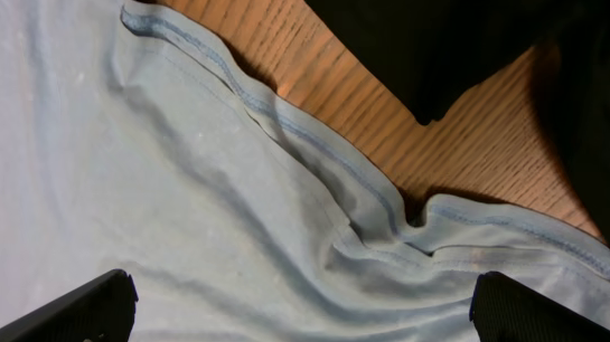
the grey garment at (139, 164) L/R of the fingertips	Left
fingertip plane to the grey garment	14.4cm
